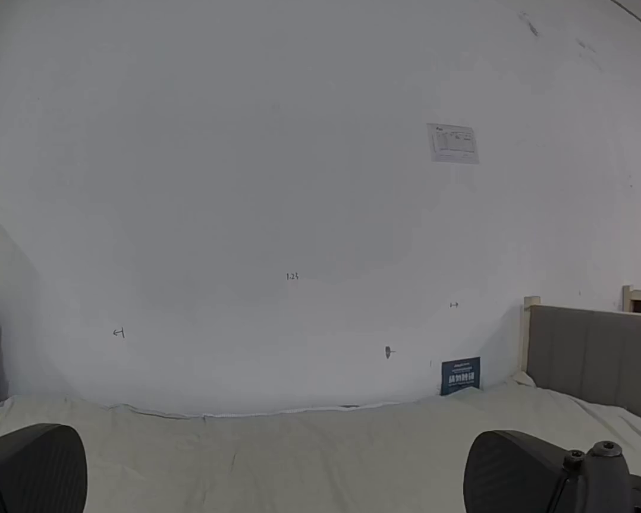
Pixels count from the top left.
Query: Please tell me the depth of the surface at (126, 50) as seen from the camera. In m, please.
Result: 1.113m.
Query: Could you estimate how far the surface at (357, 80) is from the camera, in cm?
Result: 123.3cm.
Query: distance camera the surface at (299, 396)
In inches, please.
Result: 44.1in.
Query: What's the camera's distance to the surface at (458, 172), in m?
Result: 1.264m.
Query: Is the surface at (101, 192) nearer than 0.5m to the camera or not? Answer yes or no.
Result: No.
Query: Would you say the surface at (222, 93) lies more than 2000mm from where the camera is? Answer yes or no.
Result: No.
